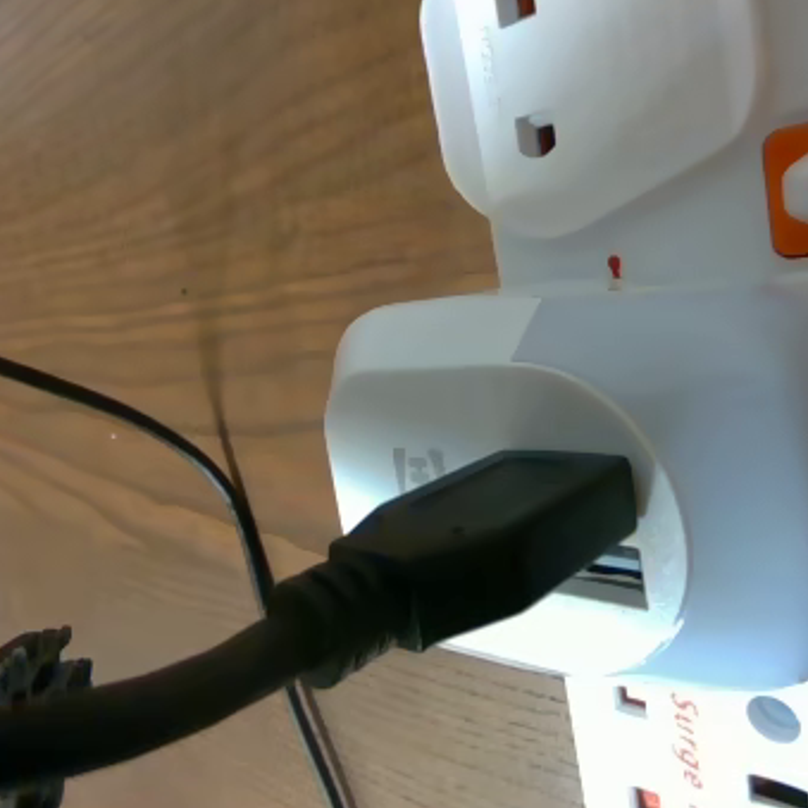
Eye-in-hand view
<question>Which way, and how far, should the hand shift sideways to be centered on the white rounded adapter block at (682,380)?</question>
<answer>right: 0.026 m</answer>
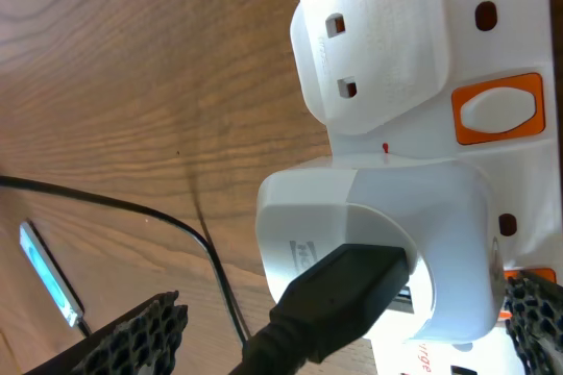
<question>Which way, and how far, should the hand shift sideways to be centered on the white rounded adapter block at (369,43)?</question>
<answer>right: 0.011 m</answer>
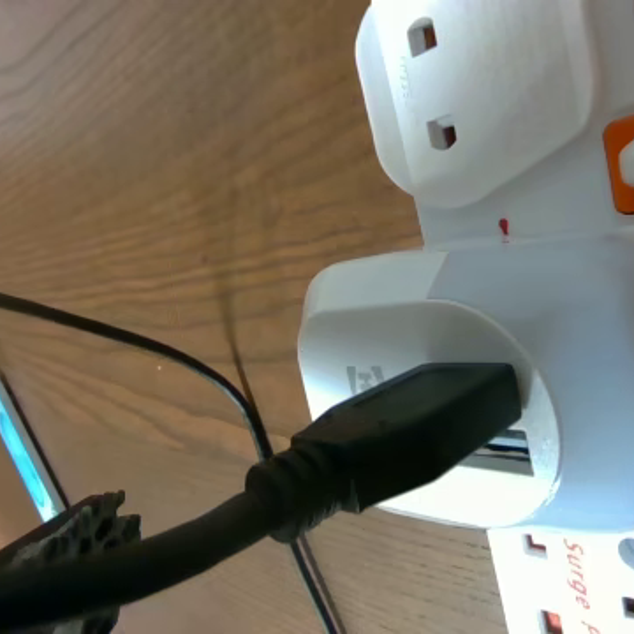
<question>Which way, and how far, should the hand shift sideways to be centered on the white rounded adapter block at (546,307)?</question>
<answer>right: 0.022 m</answer>
